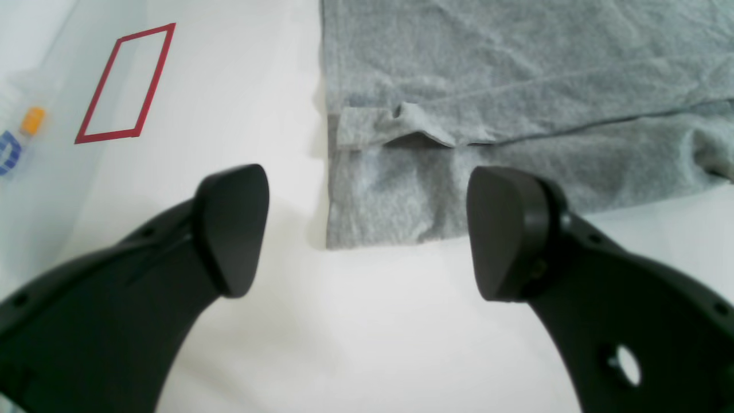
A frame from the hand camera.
Prompt: Is pixel (628, 21) or pixel (714, 69) the nearer one? Answer in JSON.
Response: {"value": "pixel (714, 69)"}

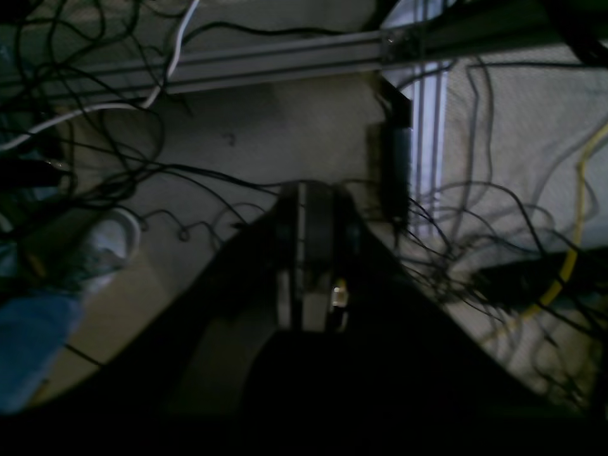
Prompt: Is pixel (592, 354) or pixel (570, 99) the nearer one? Answer in JSON.
Response: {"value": "pixel (570, 99)"}

